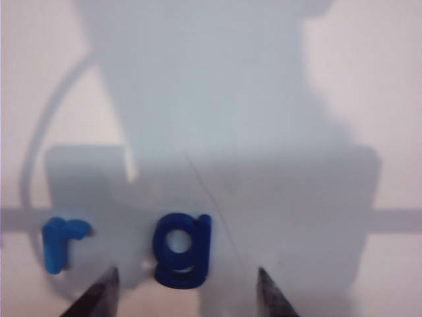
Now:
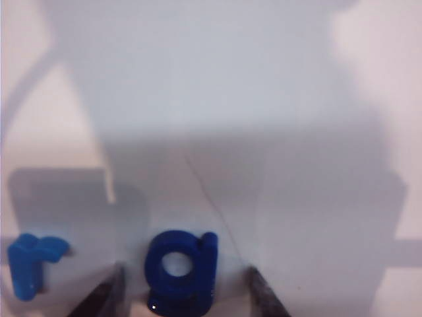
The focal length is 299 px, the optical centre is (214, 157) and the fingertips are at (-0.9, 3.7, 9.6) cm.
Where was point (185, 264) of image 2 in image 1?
[185, 242]
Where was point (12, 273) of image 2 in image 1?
[45, 248]
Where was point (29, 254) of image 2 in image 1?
[59, 232]
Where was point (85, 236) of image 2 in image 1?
[104, 219]
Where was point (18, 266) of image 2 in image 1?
[50, 241]
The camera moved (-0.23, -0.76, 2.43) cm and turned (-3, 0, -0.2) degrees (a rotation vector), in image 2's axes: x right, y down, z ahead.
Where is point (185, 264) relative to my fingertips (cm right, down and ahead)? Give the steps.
Match in image 1: (185, 242)
Lens distortion: small
With the camera's turn undone = (185, 242) rotated by (3, 0, 0.2) degrees = (185, 225)
Parallax in y = 225 - 264 = -39 px
Pixels from centre = 225 - 157 = 68 px
Depth = (focal length × move down - pixels from centre × move ahead) / parallax = (299 × (-0.76) - 68 × 2.43) / (-39) = (-227.24 - 165.24) / (-39) = -392.48 / (-39) = 10.1 cm
Right of the camera = (x - centre x) × depth / focal length = (185 - 214) × 10.1 / 299 = -1.0 cm
Down from the camera = (y - centre y) × depth / focal length = (264 - 157) × 10.1 / 299 = 3.6 cm
From the fingertips = (right, down, depth) - fingertips = (-1.0, 3.6, 10.1) - (-0.9, 3.7, 9.6) = (-0.1, -0.1, 0.5) cm
Between the fingers? maybe
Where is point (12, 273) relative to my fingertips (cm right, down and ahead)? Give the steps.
Match in image 1: (45, 248)
Lens distortion: small
With the camera's turn undone = (45, 248) rotated by (3, 0, 0.2) degrees = (47, 231)
Parallax in y = 231 - 273 = -42 px
Pixels from centre = 231 - 157 = 74 px
Depth = (focal length × move down - pixels from centre × move ahead) / parallax = (299 × (-0.76) - 74 × 2.43) / (-42) = (-227.24 - 179.82) / (-42) = -407.06 / (-42) = 9.7 cm
Right of the camera = (x - centre x) × depth / focal length = (12 - 214) × 9.7 / 299 = -6.6 cm
Down from the camera = (y - centre y) × depth / focal length = (273 - 157) × 9.7 / 299 = 3.8 cm
From the fingertips = (right, down, depth) - fingertips = (-6.6, 3.8, 9.7) - (-0.9, 3.7, 9.6) = (-5.7, 0.1, 0.1) cm
Between the fingers? no
